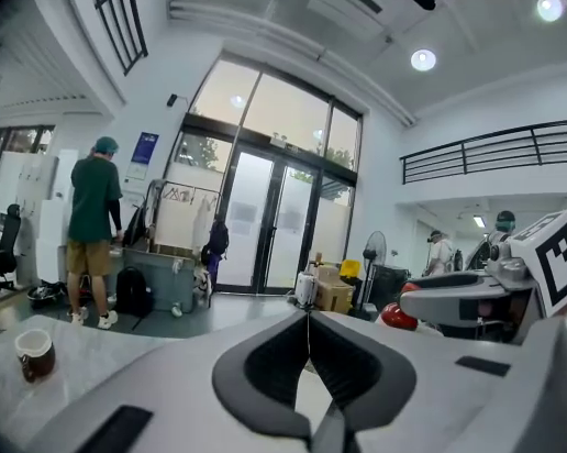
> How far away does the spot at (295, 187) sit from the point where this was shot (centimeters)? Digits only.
303
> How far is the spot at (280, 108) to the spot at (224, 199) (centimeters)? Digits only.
209
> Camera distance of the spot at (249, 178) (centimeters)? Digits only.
277
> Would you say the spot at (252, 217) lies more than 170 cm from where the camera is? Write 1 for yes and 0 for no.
1
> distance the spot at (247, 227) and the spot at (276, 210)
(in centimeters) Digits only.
57
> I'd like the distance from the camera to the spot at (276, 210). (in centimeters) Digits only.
293
